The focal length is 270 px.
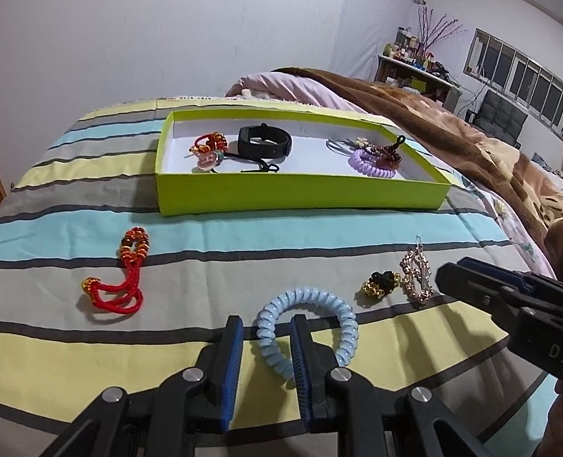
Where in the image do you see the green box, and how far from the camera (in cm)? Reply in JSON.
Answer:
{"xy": [300, 194], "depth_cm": 19.5}

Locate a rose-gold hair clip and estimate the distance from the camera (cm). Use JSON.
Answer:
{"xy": [417, 277], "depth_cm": 17.6}

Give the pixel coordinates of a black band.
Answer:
[264,142]

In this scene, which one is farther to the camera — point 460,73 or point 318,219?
point 460,73

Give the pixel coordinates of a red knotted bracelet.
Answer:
(129,277)

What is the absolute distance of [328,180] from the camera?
0.631ft

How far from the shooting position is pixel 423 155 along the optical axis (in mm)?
380

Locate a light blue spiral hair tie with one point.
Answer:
[313, 296]

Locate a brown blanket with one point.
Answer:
(487,150)

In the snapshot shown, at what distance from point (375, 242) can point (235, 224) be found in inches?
4.14

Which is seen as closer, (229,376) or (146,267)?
(229,376)

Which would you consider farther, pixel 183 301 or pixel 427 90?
pixel 427 90

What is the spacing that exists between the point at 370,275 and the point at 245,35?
1.456m

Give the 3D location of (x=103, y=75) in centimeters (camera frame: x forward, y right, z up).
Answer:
(81.4, -73.2, 67.8)

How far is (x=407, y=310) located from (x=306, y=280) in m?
0.070

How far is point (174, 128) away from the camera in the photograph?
0.882 ft

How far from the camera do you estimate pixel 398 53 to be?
1.906m

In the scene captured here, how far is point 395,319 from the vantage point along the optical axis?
0.482ft

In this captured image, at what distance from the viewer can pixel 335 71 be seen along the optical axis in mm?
1741

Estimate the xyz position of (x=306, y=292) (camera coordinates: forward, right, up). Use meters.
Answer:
(0.144, 0.014, -0.035)

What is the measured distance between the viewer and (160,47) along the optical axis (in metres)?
0.912

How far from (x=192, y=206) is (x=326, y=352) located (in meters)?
0.132

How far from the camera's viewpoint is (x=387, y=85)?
3.271 feet
